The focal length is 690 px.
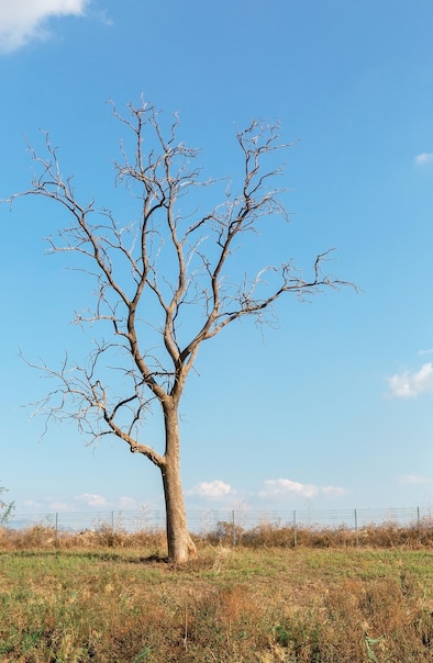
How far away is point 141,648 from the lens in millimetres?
8888

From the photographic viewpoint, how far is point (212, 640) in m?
9.04

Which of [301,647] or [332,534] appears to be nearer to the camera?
[301,647]

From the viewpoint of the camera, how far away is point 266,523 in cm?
2768

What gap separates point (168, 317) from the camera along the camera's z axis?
2235cm

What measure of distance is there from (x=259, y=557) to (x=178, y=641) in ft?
40.7

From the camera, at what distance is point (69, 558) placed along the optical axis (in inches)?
814

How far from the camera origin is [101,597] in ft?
39.0

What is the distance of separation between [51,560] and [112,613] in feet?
35.4

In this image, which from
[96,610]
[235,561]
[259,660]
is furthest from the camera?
[235,561]

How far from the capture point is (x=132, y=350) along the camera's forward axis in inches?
858

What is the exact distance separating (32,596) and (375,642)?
6594 mm

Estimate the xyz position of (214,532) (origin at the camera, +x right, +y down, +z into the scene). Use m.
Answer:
(-0.07, 8.18, 27.77)

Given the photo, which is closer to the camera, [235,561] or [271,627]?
[271,627]

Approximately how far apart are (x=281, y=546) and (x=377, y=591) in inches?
600

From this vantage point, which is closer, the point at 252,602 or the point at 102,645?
the point at 102,645

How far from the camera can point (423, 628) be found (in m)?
9.41

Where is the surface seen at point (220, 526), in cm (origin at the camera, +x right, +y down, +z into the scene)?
(16, 794, 2787)

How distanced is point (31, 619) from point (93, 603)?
105cm

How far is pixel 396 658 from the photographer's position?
330 inches

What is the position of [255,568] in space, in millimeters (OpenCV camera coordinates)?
(1056, 6410, 18530)

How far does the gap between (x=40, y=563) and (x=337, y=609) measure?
11.5 meters

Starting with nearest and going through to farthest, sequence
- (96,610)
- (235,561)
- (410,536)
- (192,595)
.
(96,610) < (192,595) < (235,561) < (410,536)
